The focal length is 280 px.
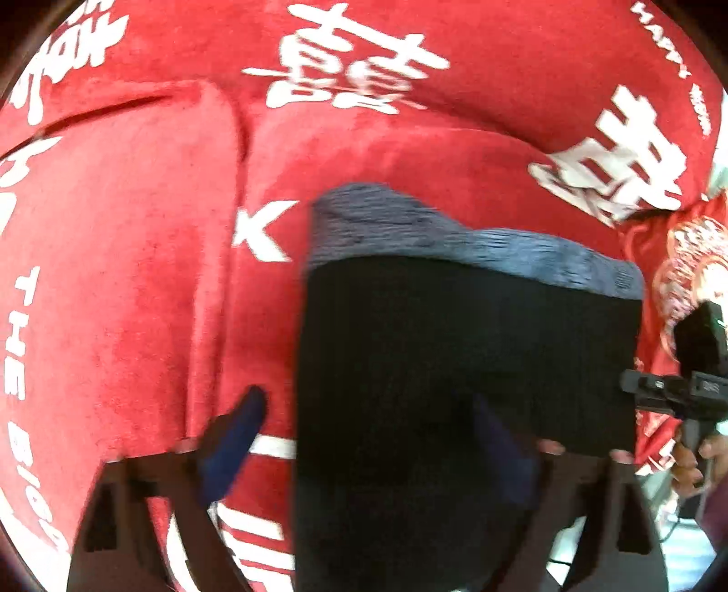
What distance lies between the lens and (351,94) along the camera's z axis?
9.61 inches

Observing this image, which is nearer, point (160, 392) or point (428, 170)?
point (160, 392)

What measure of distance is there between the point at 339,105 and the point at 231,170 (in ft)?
0.434

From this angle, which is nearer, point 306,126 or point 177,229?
point 177,229

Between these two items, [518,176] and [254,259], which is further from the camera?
[518,176]

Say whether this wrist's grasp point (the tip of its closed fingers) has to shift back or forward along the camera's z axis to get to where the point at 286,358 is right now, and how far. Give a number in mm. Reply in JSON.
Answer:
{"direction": "forward", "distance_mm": 26}

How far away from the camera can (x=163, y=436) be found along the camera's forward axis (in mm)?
127

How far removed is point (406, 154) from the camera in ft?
0.696

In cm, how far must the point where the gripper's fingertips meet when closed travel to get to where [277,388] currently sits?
5.5

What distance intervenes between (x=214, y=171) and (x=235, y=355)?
0.148 metres

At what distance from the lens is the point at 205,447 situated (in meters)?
0.070

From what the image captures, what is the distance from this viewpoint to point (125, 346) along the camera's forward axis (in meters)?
0.128

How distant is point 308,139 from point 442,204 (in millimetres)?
128

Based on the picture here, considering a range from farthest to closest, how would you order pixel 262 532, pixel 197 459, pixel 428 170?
pixel 428 170 → pixel 262 532 → pixel 197 459

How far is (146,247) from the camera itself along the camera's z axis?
148 mm

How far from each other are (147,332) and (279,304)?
3.62 inches

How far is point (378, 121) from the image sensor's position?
225 mm

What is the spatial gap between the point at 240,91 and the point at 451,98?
0.232m

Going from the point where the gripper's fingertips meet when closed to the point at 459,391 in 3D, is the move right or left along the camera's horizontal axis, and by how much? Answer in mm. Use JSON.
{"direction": "right", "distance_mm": 43}

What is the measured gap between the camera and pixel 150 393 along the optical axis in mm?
130

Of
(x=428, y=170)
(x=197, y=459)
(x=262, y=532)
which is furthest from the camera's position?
(x=428, y=170)

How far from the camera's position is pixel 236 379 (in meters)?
0.155

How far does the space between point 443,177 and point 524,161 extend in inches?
5.85

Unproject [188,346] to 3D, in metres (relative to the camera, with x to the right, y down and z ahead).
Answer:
(-0.113, 0.023, 0.152)

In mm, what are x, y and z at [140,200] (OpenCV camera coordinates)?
(-171, -82, 150)

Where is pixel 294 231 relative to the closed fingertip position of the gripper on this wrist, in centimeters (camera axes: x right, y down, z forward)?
(-4.9, -8.8, 5.3)

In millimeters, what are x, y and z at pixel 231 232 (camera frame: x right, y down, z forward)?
(-98, -55, 183)
